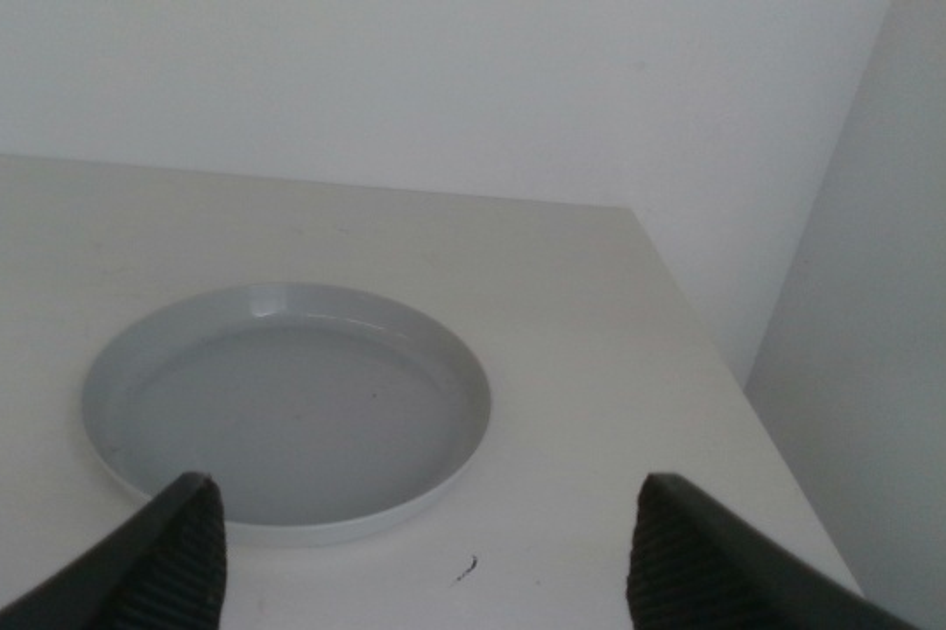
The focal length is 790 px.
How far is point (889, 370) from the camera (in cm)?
55.2
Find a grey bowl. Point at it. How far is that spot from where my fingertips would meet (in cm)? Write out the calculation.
Where the fingertips would meet: at (436, 524), depth ~ 11.9 cm
Grey bowl: at (300, 391), depth ~ 40.3 cm
Ahead = object depth - fingertip depth = 40.3 - 11.9 = 28.4 cm
Right of the fingertips ~ -5.4 cm
Down from the fingertips ~ 0.8 cm
Total distance = sqrt(ahead**2 + right**2 + down**2) = sqrt(28.4**2 + (-5.4)**2 + 0.8**2) = 28.9 cm
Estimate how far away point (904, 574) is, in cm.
52.0
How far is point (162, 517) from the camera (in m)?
0.097
